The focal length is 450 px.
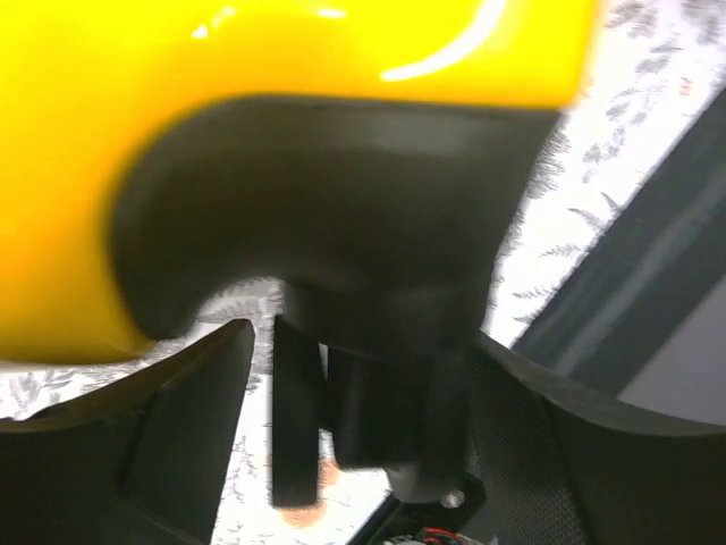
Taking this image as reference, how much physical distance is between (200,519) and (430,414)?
6.0 centimetres

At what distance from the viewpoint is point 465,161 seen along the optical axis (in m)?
0.060

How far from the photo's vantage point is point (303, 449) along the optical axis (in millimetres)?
112

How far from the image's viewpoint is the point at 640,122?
304mm

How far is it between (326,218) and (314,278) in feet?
0.043

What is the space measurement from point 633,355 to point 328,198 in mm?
398

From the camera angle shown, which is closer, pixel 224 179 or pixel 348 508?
pixel 224 179

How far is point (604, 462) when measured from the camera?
0.060 metres

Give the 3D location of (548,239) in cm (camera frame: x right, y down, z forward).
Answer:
(14.1, -2.7, 32.1)

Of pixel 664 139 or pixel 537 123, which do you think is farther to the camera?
pixel 664 139

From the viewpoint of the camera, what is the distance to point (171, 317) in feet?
0.222

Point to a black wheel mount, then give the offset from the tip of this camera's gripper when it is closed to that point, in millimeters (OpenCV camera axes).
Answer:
(374, 375), offset (6, 3, -54)

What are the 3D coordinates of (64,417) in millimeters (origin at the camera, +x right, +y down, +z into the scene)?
(-46, 22, 70)

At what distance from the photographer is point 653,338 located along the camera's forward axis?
1.206ft

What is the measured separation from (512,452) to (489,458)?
18 mm

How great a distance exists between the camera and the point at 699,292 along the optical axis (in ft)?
1.181

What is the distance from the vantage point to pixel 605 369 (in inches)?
14.52

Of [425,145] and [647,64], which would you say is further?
[647,64]
